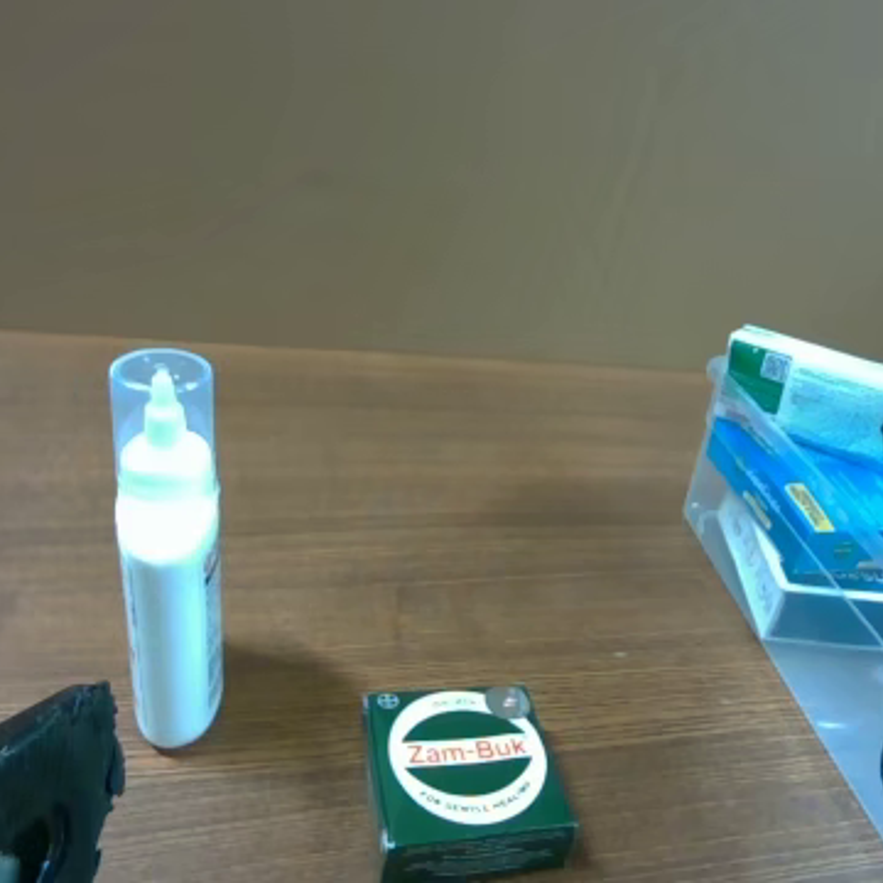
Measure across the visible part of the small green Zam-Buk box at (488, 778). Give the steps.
True size ≈ 6.3 cm
Edge pixels: (373, 792), (556, 771)
Apparent size = √((556 - 373)² + (792 - 771)²) = 184 px
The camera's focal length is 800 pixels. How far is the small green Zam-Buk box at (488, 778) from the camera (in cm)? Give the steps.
Depth = focal length · true size / apparent size = 800 · 6.3 / 184 = 27.4 cm
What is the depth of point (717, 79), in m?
0.57
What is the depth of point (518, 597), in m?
0.40
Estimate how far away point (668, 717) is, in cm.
34.4
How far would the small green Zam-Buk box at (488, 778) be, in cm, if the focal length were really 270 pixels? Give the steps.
Depth = focal length · true size / apparent size = 270 · 6.3 / 184 = 9.2 cm
